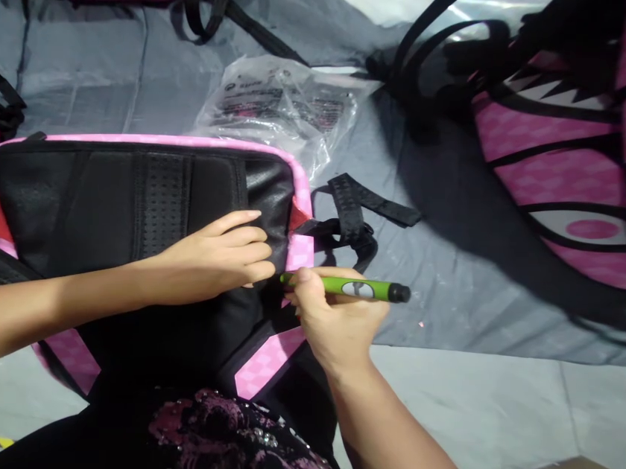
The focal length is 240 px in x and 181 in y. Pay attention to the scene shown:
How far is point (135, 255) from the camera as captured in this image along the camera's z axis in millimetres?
201

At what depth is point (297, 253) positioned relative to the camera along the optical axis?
28.7 cm

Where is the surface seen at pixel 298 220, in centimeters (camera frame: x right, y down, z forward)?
(-1.5, -1.9, 27.0)

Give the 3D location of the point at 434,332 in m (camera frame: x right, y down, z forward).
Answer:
(0.142, 0.172, 0.409)

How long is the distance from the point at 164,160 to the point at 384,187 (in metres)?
0.345

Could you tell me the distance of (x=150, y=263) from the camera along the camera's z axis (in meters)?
0.170

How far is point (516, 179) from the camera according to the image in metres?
0.474

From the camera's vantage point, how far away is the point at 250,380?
0.269 m

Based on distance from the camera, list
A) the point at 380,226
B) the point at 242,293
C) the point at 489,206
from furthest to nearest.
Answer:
the point at 489,206 > the point at 380,226 > the point at 242,293

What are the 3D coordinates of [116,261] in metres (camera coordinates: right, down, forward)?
(-0.196, 0.037, 0.193)

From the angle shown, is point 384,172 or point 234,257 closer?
point 234,257

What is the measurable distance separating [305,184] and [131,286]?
217 mm

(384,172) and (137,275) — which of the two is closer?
(137,275)

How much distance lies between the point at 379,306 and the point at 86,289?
0.792 feet

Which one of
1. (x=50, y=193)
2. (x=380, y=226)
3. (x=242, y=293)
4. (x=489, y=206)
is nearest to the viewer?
(x=50, y=193)

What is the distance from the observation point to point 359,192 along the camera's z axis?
0.423 m

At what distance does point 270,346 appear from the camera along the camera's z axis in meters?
0.276

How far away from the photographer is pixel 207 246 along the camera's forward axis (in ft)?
0.604

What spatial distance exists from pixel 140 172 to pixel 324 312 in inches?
9.03

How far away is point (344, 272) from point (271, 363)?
0.174m

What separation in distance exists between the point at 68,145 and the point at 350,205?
30.6 centimetres

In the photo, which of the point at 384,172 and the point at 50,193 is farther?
the point at 384,172

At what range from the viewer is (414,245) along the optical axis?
0.439 metres
